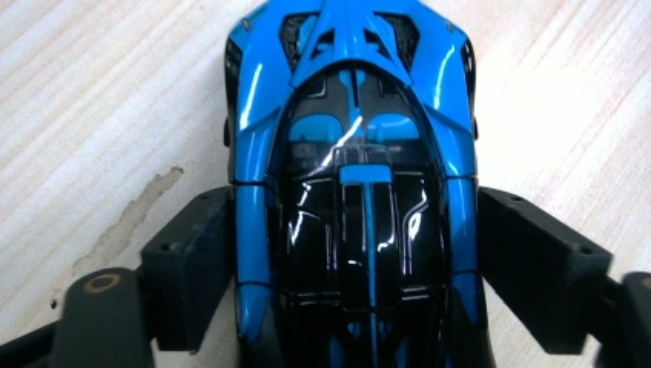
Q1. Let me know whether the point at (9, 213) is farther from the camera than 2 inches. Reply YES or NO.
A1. YES

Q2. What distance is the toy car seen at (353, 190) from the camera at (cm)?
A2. I'd say 7.0 centimetres.

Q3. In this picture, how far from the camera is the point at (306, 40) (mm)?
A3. 81 millimetres.

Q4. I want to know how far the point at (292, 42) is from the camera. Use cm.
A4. About 8.1 centimetres from the camera.

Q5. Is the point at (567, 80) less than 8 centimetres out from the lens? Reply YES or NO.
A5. NO

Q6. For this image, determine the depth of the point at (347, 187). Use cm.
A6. 7.0 centimetres.

